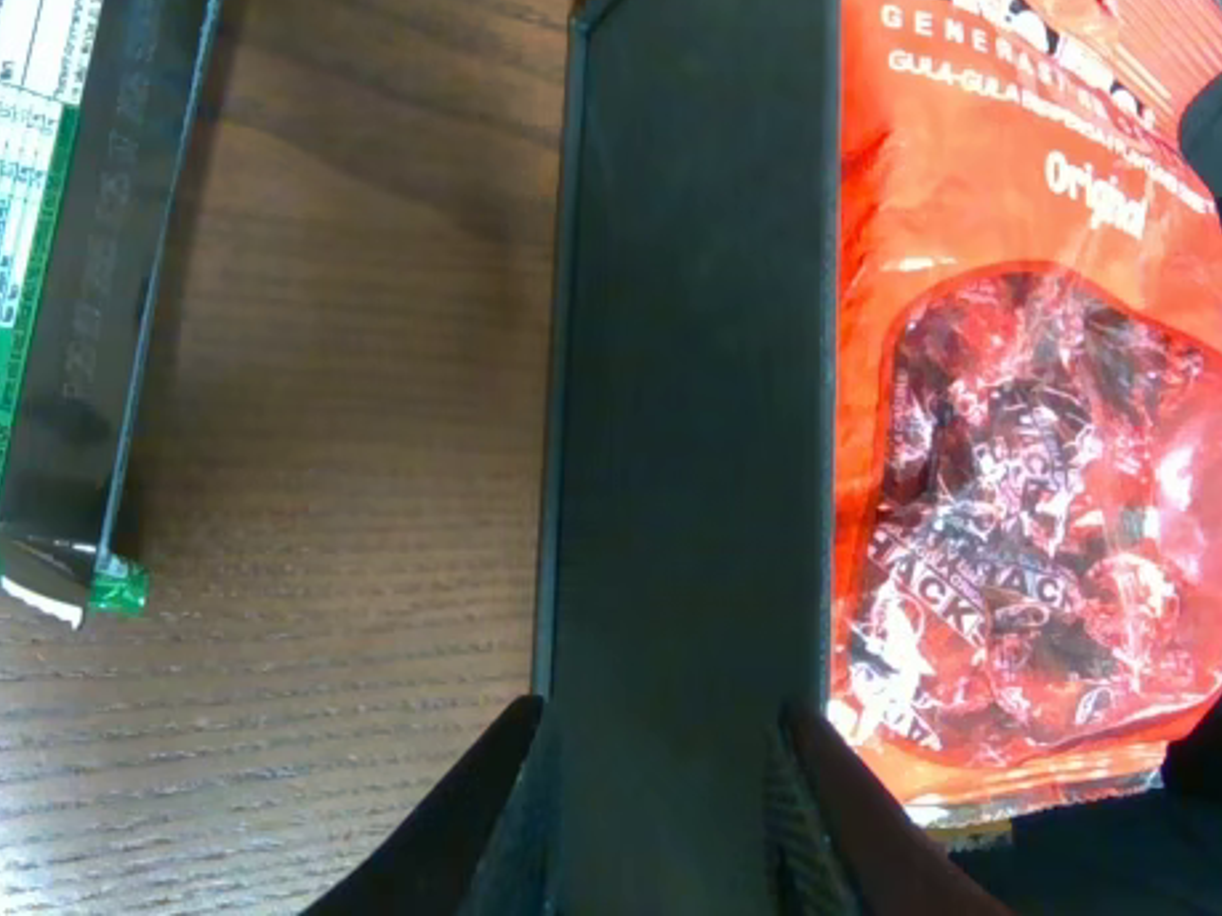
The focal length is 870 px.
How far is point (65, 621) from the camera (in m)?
0.134
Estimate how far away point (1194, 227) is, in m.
0.158
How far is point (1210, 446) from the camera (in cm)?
15.3
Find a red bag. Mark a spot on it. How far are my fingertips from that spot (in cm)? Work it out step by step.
Where the fingertips would meet: at (648, 744), depth: about 9.5 cm
Red bag: at (1055, 587), depth: about 13.6 cm
Ahead = object depth - fingertip depth = 13.6 - 9.5 = 4.1 cm
Right of the fingertips: about 6.4 cm
Down from the fingertips: about -1.0 cm
Distance = sqrt(ahead^2 + right^2 + down^2) = sqrt(4.1^2 + 6.4^2 + (-1.0)^2) = 7.7 cm
